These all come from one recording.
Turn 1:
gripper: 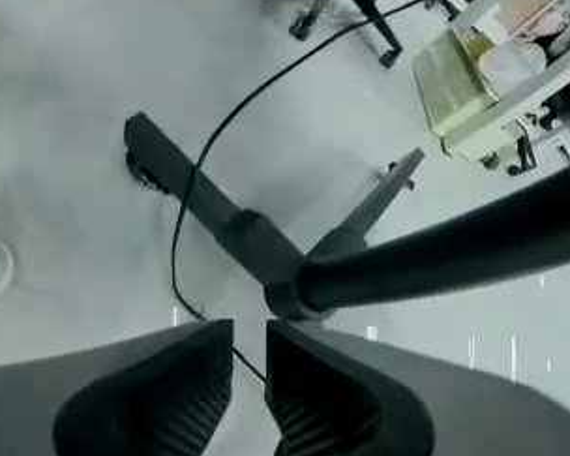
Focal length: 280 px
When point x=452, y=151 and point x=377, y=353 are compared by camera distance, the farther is point x=452, y=151.
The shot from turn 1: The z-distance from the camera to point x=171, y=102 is 41.9 centimetres.
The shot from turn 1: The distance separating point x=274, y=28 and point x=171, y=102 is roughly 41.0 centimetres.
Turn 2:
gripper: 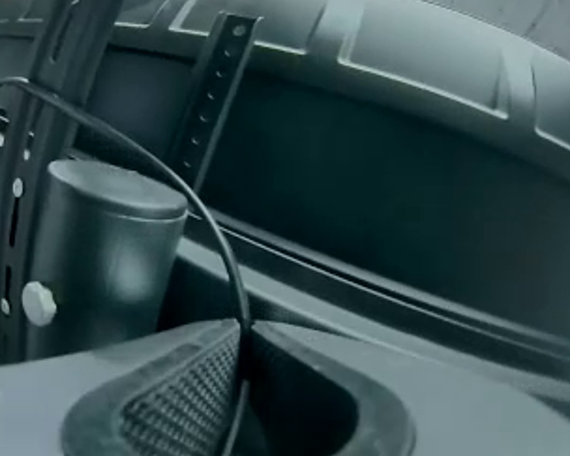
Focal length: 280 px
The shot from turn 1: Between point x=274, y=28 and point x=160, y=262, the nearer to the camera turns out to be point x=160, y=262.
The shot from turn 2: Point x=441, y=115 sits 17.1 centimetres from the camera.
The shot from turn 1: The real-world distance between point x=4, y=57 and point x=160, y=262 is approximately 43.6 centimetres.
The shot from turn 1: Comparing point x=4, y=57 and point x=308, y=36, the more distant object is point x=308, y=36.
